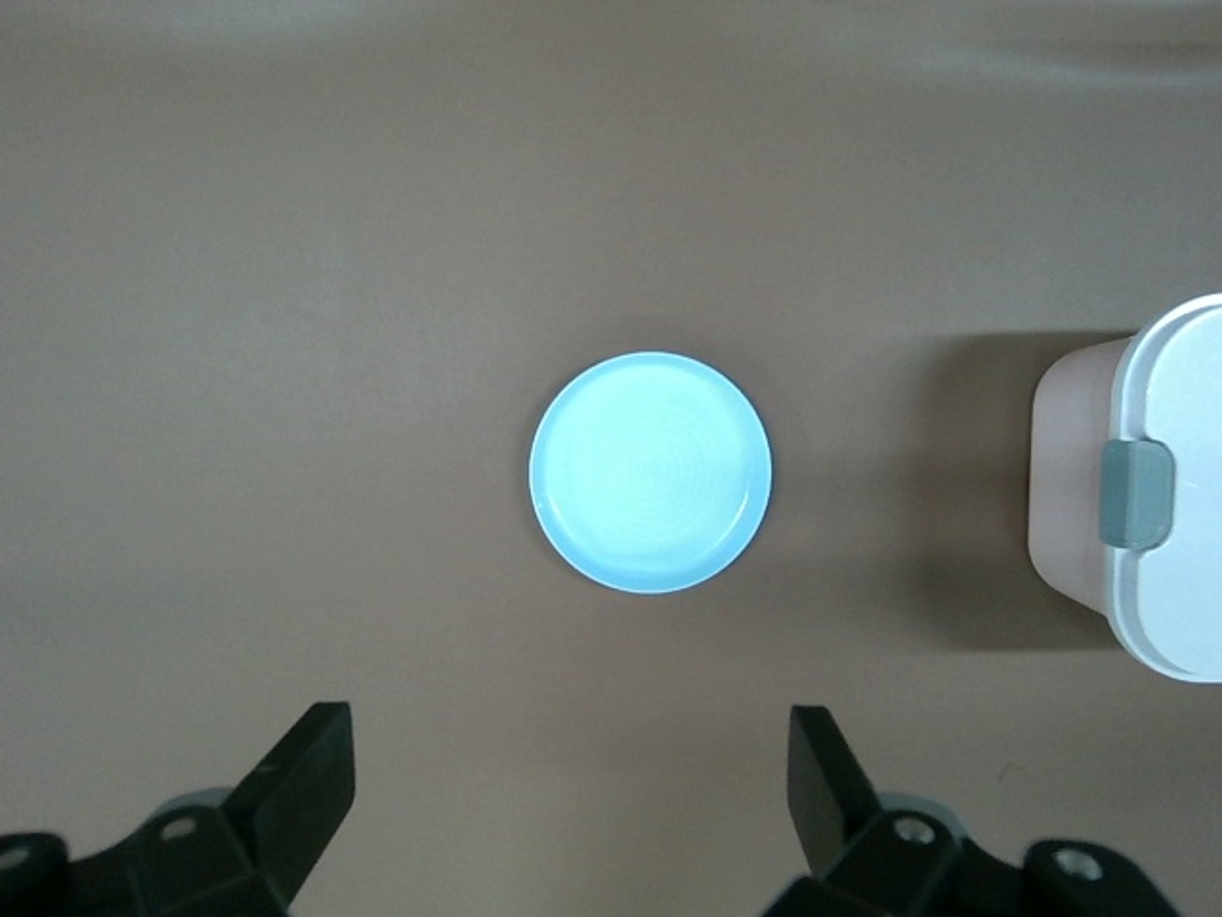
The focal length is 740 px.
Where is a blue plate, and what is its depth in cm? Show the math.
Pixel: (652, 459)
Opposite edges: (529, 472), (770, 472)
Size in pixels = 770 - 529 = 241 px
Physical size: about 18.6 cm
Distance from the camera = focal length * physical size / size in pixels = 740 * 18.6 / 241 = 57.1 cm
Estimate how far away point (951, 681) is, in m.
0.607
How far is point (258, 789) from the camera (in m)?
0.116
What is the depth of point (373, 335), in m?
0.574
